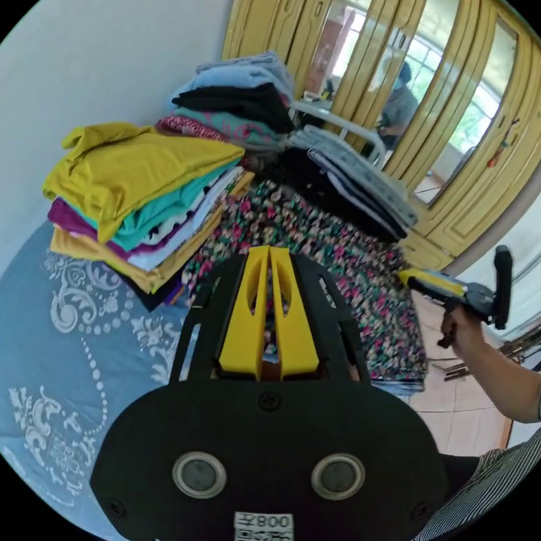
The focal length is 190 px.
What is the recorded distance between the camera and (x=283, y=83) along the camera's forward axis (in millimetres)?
431

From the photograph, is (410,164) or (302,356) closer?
(302,356)

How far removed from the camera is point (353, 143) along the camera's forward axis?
0.72 metres

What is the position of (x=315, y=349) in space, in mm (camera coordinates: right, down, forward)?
(17, 30, 69)

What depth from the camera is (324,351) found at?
68mm

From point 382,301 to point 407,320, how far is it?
0.07 metres

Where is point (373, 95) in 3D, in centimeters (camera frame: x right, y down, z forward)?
(44.1, -72.9, 53.1)

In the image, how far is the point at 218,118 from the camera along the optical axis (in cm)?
43.5

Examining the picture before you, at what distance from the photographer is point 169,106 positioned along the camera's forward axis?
45.4 cm

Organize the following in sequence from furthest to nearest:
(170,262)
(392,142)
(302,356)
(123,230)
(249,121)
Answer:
(392,142), (249,121), (170,262), (123,230), (302,356)

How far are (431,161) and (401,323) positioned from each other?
905 millimetres

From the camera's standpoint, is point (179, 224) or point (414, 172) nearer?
point (179, 224)

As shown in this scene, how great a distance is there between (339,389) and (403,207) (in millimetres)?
509

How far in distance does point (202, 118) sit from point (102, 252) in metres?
0.47

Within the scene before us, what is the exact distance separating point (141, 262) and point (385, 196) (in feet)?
1.72

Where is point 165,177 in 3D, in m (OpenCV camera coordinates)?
(-0.139, -0.121, 0.213)

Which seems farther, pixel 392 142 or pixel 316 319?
pixel 392 142

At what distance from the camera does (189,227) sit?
29.0cm

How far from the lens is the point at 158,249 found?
0.23m

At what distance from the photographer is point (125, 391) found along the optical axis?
23.8 cm

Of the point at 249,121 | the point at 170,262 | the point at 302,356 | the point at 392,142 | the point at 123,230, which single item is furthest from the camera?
the point at 392,142

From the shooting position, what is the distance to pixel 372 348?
23.4cm
